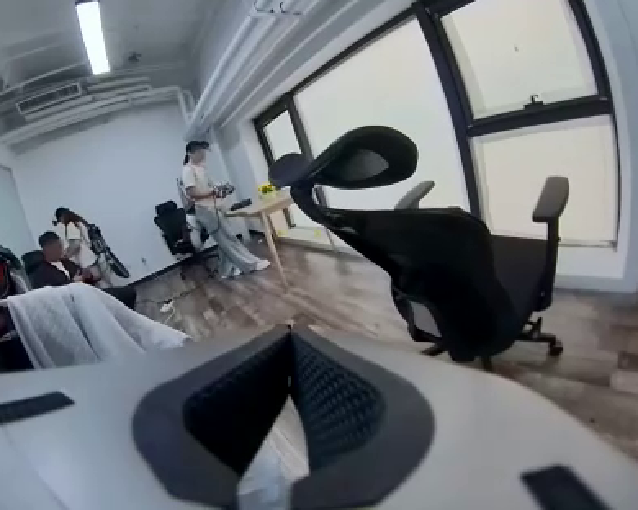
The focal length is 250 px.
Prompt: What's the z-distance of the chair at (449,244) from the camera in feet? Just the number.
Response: 1.3

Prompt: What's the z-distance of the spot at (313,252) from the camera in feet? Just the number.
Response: 9.0

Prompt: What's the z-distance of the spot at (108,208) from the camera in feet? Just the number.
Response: 9.2

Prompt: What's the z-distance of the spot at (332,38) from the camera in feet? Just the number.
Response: 4.3

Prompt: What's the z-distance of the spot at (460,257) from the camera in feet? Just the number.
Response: 1.3

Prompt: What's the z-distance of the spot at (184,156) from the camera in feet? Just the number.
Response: 10.8

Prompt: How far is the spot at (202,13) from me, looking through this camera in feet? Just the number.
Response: 6.3

